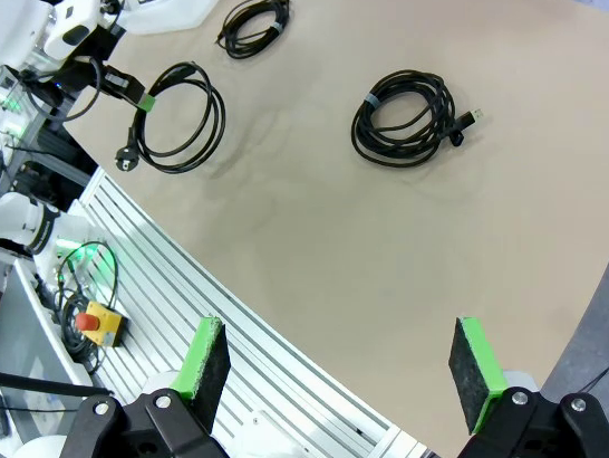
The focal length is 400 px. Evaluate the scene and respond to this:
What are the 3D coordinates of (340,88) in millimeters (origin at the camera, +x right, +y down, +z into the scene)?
(50, -199, 548)

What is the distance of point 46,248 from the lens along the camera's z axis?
0.864 meters

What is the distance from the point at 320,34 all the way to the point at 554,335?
550mm

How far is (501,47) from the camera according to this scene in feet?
1.489

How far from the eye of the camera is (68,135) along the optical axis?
2.261m

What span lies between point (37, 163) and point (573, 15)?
2825 millimetres

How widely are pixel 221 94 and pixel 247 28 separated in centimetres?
15.9

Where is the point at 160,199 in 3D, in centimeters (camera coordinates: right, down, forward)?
(-24.2, -4.9, 64.4)

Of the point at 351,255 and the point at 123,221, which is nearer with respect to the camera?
the point at 351,255

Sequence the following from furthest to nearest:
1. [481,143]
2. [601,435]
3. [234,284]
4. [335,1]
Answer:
[335,1] → [234,284] → [481,143] → [601,435]

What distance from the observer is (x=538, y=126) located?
403mm

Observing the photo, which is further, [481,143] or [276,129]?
[276,129]

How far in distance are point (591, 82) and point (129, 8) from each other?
59.4 centimetres

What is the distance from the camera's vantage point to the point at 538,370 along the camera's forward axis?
32.9cm

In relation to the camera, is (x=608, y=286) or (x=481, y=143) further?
(x=608, y=286)

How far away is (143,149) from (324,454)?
0.538 m

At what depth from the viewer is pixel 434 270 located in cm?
41.1

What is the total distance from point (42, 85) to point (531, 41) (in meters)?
0.639

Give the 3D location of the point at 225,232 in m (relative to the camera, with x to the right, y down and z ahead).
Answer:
(-0.110, 0.006, 0.555)

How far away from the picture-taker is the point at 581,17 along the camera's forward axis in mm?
410

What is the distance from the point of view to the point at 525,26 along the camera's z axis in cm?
44.6

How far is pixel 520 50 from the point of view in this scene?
1.444ft

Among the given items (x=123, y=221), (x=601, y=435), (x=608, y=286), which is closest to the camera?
(x=601, y=435)
